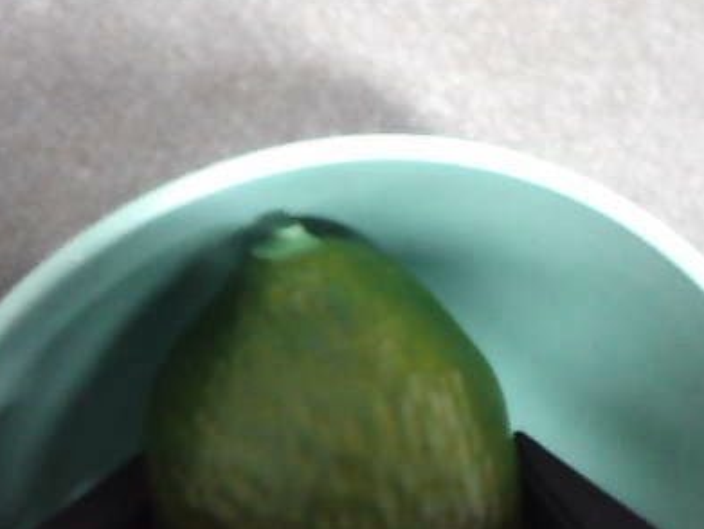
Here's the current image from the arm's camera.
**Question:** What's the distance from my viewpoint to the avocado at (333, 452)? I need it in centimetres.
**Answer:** 8.7

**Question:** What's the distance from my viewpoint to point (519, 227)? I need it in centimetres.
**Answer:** 11.5

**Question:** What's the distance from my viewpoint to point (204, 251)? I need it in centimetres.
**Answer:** 11.0

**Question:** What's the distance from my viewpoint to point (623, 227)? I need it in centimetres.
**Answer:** 10.5

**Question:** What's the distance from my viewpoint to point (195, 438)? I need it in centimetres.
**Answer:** 9.3

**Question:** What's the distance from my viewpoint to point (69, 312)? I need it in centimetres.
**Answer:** 10.0

